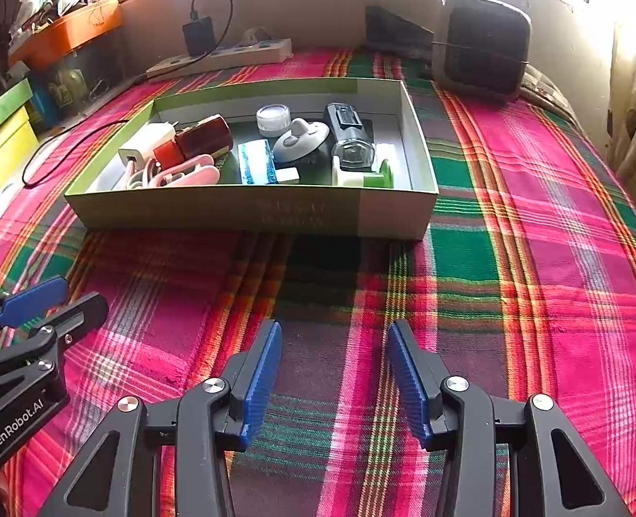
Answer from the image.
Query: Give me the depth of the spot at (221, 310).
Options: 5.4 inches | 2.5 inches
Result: 5.4 inches
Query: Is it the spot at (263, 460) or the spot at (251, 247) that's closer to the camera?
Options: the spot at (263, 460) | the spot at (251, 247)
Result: the spot at (263, 460)
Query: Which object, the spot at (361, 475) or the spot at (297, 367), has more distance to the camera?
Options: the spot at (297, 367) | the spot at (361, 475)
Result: the spot at (297, 367)
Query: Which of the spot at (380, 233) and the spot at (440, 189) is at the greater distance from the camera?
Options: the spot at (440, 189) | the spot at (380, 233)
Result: the spot at (440, 189)
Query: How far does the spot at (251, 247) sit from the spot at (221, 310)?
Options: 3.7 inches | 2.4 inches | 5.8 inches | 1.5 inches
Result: 1.5 inches
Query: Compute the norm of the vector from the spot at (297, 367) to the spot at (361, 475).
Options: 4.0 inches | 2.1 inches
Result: 2.1 inches
